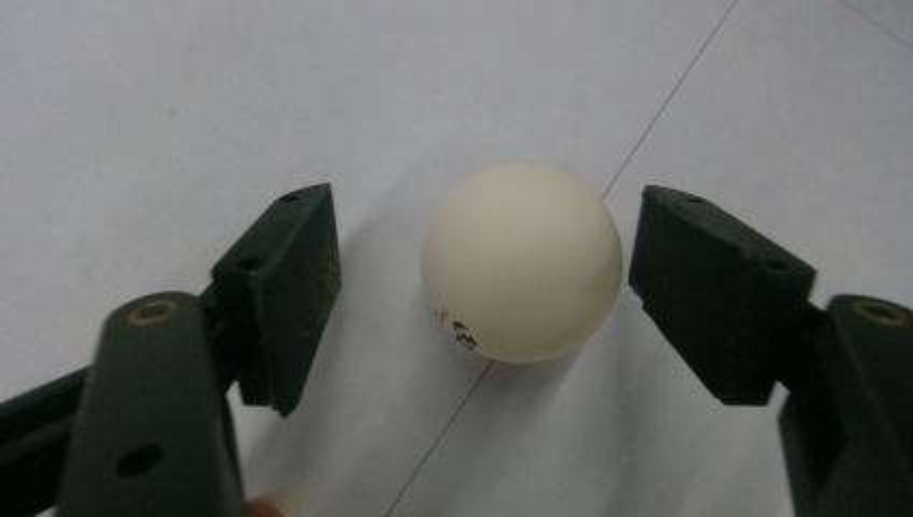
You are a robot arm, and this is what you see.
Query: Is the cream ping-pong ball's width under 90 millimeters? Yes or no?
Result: yes
